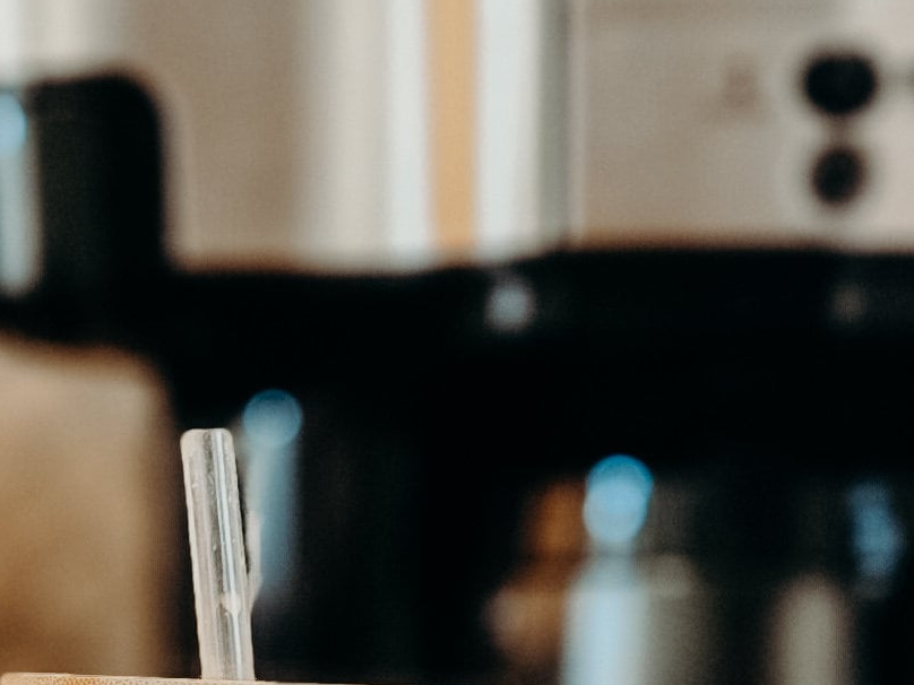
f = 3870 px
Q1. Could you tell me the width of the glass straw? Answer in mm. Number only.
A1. 7

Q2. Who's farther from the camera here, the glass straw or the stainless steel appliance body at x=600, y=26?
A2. stainless steel appliance body

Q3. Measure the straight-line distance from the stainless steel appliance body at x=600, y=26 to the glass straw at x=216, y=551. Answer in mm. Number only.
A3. 206

